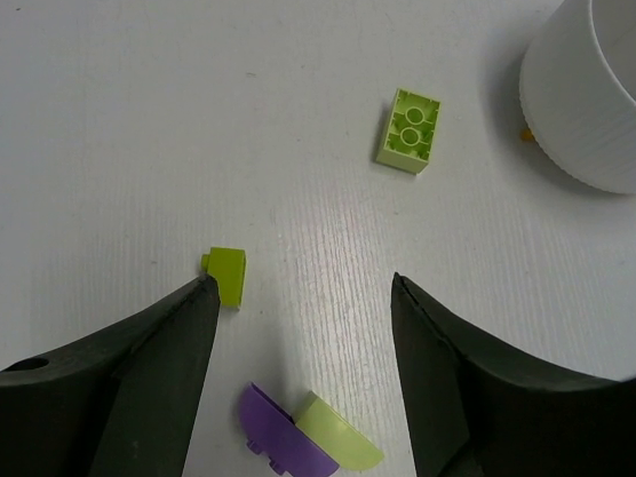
depth at the surface at column 240, row 431 (mm) = 259
deeper of the surface at column 134, row 60 and the surface at column 503, row 370 = surface at column 134, row 60
depth of the surface at column 493, row 268 (mm) = 302
camera depth of the surface at column 339, row 284 (mm) = 286
less depth (the surface at column 606, row 241 vs the surface at column 125, row 284) = surface at column 125, row 284
